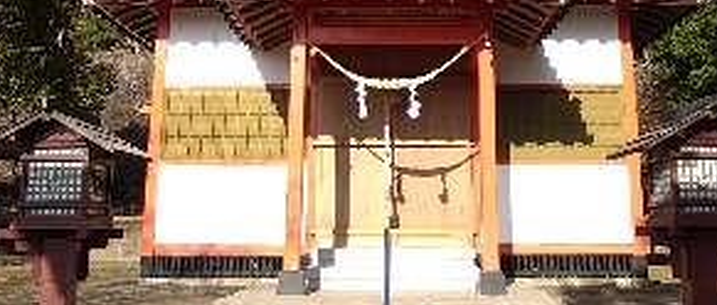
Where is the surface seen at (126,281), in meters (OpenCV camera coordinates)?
(-3.64, 2.02, 15.22)

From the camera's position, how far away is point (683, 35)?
69.7 feet

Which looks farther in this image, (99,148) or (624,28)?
(624,28)

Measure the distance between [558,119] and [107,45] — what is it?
15552 mm

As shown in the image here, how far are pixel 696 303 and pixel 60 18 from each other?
18.3 m

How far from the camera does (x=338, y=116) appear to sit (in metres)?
14.7

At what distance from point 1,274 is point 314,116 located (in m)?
6.22

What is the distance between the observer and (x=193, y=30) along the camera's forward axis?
580 inches

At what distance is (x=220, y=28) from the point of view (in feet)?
48.3

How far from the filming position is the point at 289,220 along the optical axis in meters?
13.1

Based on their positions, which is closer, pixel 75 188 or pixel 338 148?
pixel 75 188

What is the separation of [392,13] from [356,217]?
3.31m

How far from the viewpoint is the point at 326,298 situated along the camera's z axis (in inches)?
487

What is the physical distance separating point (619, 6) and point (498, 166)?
3.14 metres

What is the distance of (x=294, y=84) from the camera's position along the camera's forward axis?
13.3 meters

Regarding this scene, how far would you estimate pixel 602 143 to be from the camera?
14228 millimetres

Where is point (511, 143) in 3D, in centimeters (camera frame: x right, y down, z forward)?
(234, -14, 1428)

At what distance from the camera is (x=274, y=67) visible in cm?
1460

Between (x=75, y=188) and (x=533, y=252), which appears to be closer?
(x=75, y=188)

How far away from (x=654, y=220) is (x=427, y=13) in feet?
20.8

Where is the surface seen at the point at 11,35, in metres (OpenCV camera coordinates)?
(-7.91, -2.69, 21.67)
